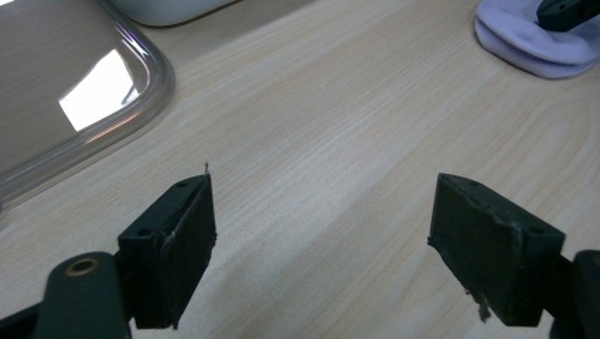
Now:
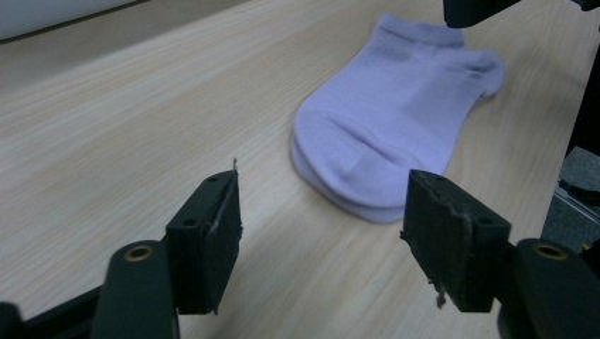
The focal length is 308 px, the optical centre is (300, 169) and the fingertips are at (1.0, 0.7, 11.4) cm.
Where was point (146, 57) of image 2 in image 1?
[285, 30]
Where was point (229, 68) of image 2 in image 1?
[353, 37]
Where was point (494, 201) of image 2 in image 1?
out of view
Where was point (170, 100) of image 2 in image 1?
[309, 64]
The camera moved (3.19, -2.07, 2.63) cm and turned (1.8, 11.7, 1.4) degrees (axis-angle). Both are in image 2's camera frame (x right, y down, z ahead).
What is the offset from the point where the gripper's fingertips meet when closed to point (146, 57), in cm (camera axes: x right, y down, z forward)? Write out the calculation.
Match in image 1: (285, 30)
Lens distortion: small
Corrected for the turn = (285, 30) rotated by (-1.8, -11.7, -1.4) degrees = (218, 38)
Disparity in x = 218 - 146 = 72 px
Pixels from centre = 218 - 300 = -82 px
Depth = (focal length · move right - pixels from centre · move ahead) / disparity = (308 · 3.19 - (-82) · 2.63) / 72 = (982.52 - (-215.66)) / 72 = 1198.18 / 72 = 16.6 cm
Right of the camera = (x - centre x) · depth / focal length = (146 - 300) · 16.6 / 308 = -8.3 cm
Down from the camera = (y - centre y) · depth / focal length = (57 - 169) · 16.6 / 308 = -6.0 cm
From the fingertips = (right, down, depth) - fingertips = (-8.3, -6.0, 16.6) - (1.0, 0.7, 11.4) = (-9.3, -6.7, 5.2) cm
Would closing now pinch that exact spot? no
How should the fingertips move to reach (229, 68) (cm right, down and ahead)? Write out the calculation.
Match in image 1: (353, 37)
Lens distortion: small
Corrected for the turn = (353, 37) rotated by (-1.8, -11.7, -1.4) degrees = (286, 49)
Disparity in x = 286 - 229 = 57 px
Pixels from centre = 286 - 300 = -14 px
Depth = (focal length · move right - pixels from centre · move ahead) / disparity = (308 · 3.19 - (-14) · 2.63) / 57 = (982.52 - (-36.82)) / 57 = 1019.34 / 57 = 17.9 cm
Right of the camera = (x - centre x) · depth / focal length = (229 - 300) · 17.9 / 308 = -4.1 cm
Down from the camera = (y - centre y) · depth / focal length = (68 - 169) · 17.9 / 308 = -5.9 cm
From the fingertips = (right, down, depth) - fingertips = (-4.1, -5.9, 17.9) - (1.0, 0.7, 11.4) = (-5.1, -6.6, 6.5) cm
Would closing now pinch that exact spot? no
